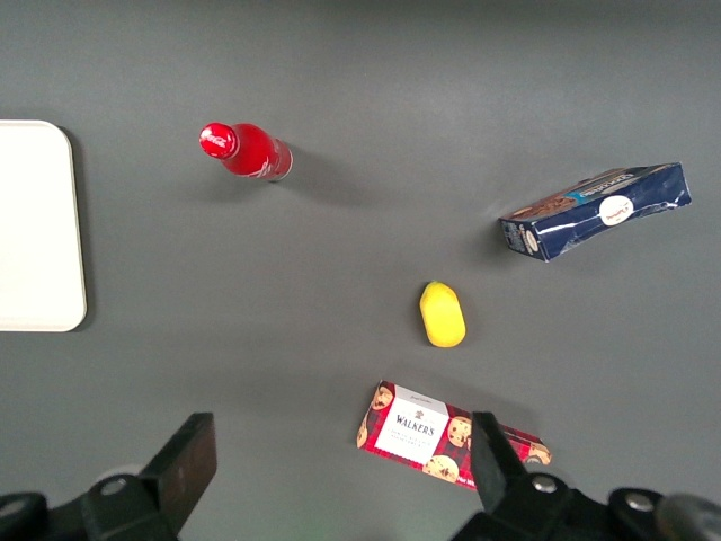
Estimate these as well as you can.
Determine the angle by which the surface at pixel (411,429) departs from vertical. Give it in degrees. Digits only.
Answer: 84
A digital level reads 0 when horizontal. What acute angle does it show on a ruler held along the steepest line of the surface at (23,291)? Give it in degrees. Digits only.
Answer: 1
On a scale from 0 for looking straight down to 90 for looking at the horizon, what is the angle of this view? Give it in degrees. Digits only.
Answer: 9
